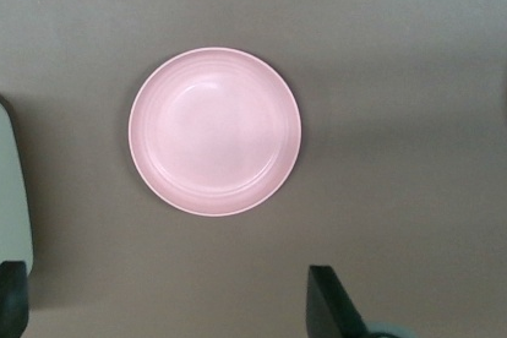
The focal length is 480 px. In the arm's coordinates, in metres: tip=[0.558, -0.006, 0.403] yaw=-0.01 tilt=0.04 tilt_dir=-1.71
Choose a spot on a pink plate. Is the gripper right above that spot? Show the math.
Pink plate: at (214, 119)
Going straight down, the gripper lands at: (191, 122)
Offset right in the picture ≈ 0.027 m
Offset up in the picture ≈ 0.003 m
Picture right, in the arm's axes = (cos(yaw), sin(yaw)) = (cos(-0.01), sin(-0.01)) = (1.000, -0.010)
Picture up, in the arm's axes = (-sin(yaw), cos(yaw)) = (0.010, 1.000)
Move = offset right · picture right + offset up · picture up = 0.027 · (1.000, -0.010) + 0.003 · (0.010, 1.000) = (0.027, 0.003) m
Goal = tip + move = (0.558, -0.006) + (0.027, 0.003) = (0.585, -0.003) m
Length of the move = √(0.027² + 0.003²) = 0.027 m
Lined up (within 0.02 m)? 0.027 ≥ 0.02, so no
